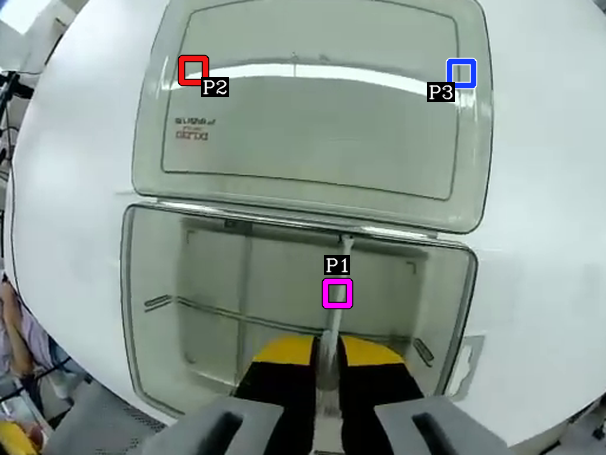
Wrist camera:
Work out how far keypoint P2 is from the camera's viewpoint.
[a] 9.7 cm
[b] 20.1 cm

a

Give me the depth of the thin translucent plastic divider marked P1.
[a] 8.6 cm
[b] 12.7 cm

b

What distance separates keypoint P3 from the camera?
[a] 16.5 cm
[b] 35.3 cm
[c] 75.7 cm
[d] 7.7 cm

d

